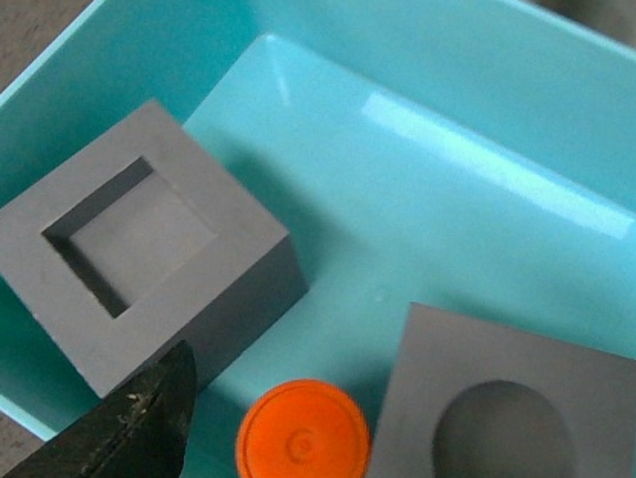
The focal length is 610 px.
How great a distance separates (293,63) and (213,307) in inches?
7.30

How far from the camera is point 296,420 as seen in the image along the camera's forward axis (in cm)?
21.6

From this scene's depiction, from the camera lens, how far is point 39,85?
0.261 m

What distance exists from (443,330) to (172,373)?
149 millimetres

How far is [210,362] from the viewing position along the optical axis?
0.921 feet

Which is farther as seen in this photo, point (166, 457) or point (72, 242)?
point (72, 242)

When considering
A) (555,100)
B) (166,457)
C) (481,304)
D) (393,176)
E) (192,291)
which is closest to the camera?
(166,457)

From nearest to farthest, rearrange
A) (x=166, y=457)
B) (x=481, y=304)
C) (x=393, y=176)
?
1. (x=166, y=457)
2. (x=481, y=304)
3. (x=393, y=176)

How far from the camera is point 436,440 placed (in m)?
0.215

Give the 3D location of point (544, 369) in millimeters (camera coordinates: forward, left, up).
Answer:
(215, -82, -48)

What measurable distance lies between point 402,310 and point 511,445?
0.336 ft

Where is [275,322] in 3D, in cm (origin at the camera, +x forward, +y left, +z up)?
(31.0, 2.1, -4.1)

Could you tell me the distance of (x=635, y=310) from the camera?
0.297 m

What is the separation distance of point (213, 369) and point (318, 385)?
0.086 metres

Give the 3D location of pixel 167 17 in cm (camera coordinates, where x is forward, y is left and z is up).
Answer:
(30.5, 7.3, 10.9)

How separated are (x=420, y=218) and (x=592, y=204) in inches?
3.74

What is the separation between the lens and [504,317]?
302mm

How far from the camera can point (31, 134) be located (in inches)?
10.61

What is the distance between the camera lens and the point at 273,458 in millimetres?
212

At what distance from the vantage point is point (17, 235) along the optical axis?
0.251 m

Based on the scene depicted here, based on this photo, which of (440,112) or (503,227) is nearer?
(503,227)

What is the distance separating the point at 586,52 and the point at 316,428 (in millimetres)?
187

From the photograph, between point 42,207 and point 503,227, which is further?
point 503,227
